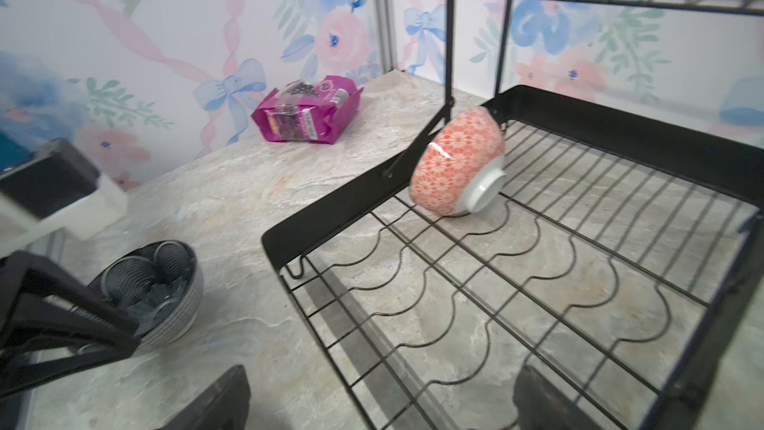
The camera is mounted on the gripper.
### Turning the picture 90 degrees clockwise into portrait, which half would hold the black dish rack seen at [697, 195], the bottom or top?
bottom

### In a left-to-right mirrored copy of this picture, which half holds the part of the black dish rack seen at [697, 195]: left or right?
left

